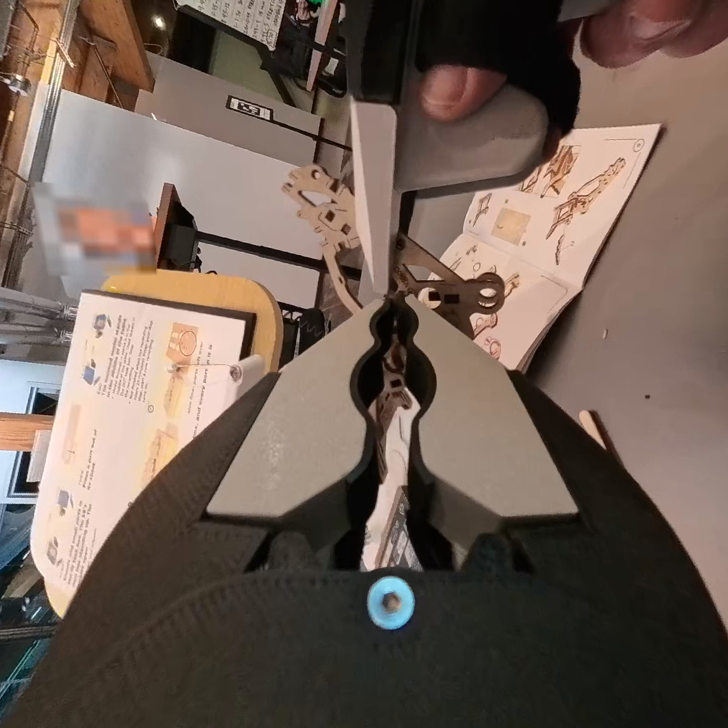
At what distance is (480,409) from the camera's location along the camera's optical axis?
0.083m

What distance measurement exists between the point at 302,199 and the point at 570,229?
0.167 metres

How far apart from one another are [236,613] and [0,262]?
4.944 meters

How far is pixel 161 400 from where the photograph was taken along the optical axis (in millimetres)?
359

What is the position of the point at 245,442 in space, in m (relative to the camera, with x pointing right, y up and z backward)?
(-0.023, -0.015, -0.080)

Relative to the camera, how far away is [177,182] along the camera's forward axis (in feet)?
13.864

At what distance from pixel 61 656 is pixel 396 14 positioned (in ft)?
0.466

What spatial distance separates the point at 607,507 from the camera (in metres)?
0.063

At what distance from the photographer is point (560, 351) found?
22.1 cm

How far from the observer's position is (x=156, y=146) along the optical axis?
415.6cm

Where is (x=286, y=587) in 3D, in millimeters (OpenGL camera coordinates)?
(-10, -29, -54)

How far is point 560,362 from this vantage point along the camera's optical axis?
0.220m

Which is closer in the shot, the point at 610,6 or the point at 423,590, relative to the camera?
the point at 423,590

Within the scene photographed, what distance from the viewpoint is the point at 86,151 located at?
3.963 metres

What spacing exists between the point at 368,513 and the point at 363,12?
122mm

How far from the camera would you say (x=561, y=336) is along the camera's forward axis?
22.2 cm

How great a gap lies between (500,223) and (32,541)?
1.897ft

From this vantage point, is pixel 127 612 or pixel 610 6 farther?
pixel 610 6

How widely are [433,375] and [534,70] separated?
91 mm

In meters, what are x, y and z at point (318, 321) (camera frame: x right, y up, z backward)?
(-0.221, 0.226, -1.952)
